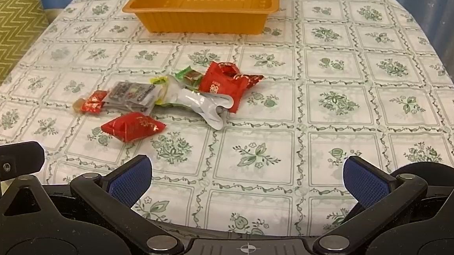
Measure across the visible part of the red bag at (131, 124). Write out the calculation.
True size: about 3.2 cm
Opposite edges: (128, 113), (137, 139)
Size in the image = sqrt((137 - 128)^2 + (139 - 113)^2) = 28 px
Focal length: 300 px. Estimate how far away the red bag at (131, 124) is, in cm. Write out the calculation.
Distance = focal length * true size / size in the image = 300 * 3.2 / 28 = 34.3 cm
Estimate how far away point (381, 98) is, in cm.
37.9
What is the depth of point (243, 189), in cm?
29.1
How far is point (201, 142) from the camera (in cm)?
33.9
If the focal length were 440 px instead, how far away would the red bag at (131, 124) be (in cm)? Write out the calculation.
Distance = focal length * true size / size in the image = 440 * 3.2 / 28 = 50.3 cm
